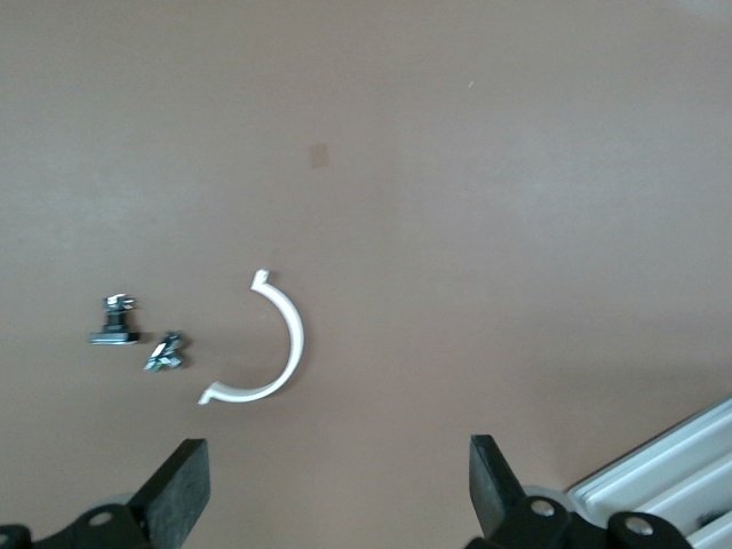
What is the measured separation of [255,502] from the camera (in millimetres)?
609

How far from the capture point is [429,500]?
23.87 inches

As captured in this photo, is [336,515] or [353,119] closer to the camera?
[353,119]

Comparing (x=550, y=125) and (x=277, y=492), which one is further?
(x=277, y=492)

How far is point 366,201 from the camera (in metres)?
0.578

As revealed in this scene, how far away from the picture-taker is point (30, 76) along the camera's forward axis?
571 mm

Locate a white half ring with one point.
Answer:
(297, 336)

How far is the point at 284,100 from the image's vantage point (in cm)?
56.9

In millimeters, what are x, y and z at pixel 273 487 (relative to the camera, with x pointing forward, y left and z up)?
(607, 132, -287)

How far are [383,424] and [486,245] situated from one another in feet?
0.908

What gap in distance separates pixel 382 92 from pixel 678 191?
406 millimetres

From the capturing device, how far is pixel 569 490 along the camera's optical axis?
60.2 cm

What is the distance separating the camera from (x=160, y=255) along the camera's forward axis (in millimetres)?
586

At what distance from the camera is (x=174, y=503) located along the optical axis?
0.124 meters

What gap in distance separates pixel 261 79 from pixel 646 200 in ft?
1.719

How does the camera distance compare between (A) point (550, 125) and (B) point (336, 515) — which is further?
(B) point (336, 515)

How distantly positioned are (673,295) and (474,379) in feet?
0.935

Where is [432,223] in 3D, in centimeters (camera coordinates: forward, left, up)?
(57.9, -8.3, 7.3)
